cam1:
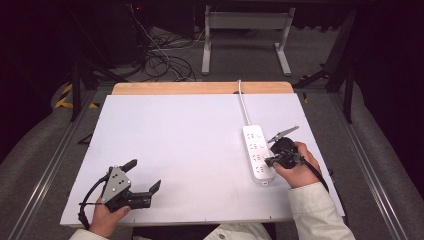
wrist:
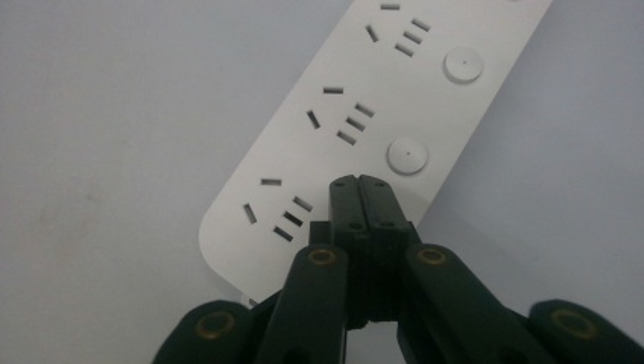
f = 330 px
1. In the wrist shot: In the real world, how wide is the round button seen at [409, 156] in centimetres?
1.4 centimeters
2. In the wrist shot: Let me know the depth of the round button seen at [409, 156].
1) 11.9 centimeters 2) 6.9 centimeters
1
